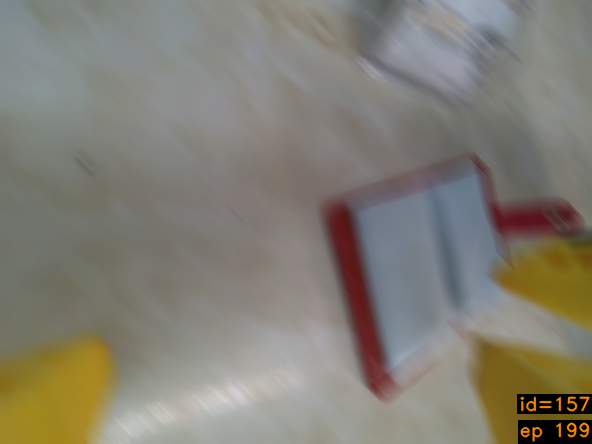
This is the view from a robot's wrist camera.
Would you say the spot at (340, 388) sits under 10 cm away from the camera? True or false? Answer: false
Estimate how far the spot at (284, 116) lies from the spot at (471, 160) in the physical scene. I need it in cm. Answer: 16.8 cm
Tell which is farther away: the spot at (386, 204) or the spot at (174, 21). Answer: the spot at (386, 204)
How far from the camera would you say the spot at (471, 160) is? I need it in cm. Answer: 27.1 cm
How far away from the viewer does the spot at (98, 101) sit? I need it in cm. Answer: 12.9 cm
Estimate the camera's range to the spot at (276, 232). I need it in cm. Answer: 16.7 cm
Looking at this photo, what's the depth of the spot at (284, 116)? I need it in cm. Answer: 17.5 cm
